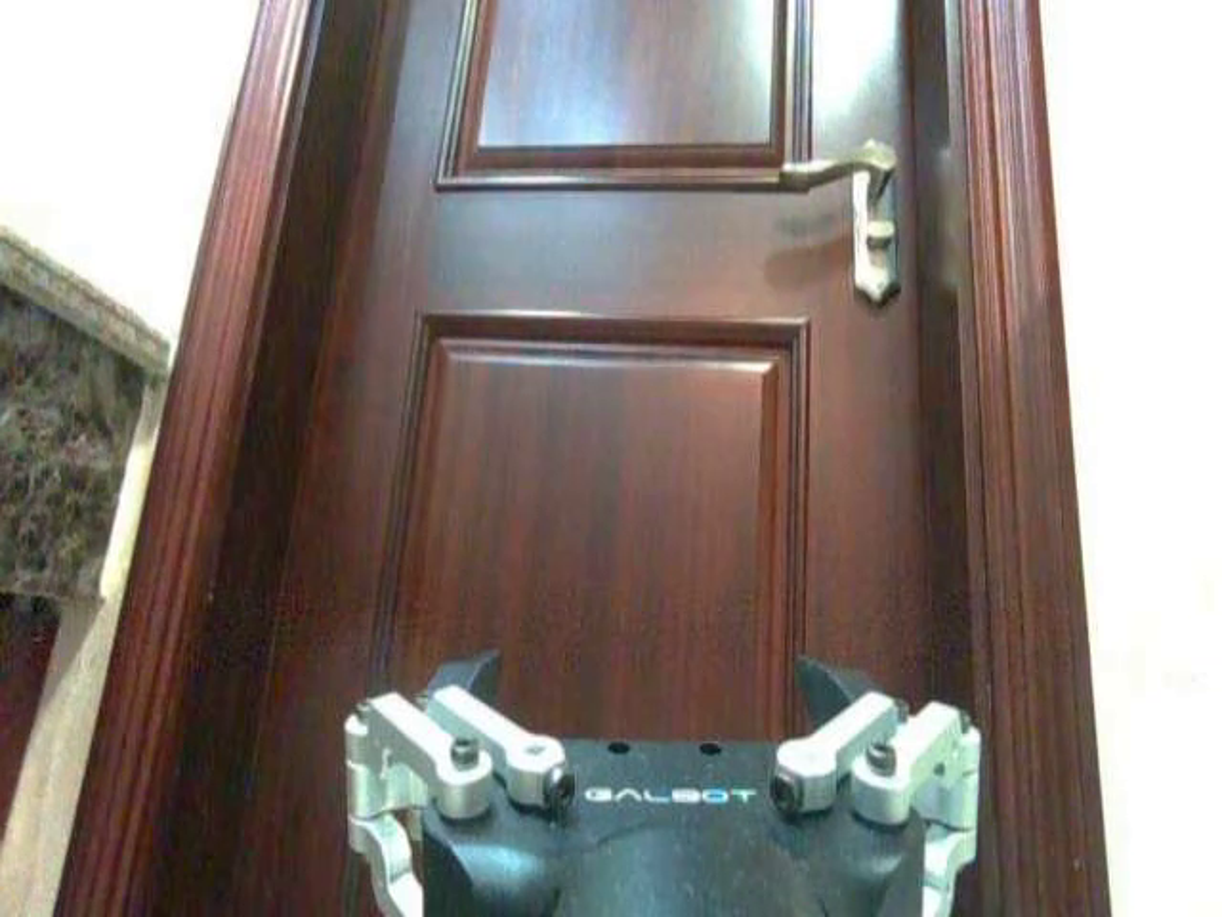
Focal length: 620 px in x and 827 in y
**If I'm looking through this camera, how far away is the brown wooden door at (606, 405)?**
Approx. 681 millimeters.

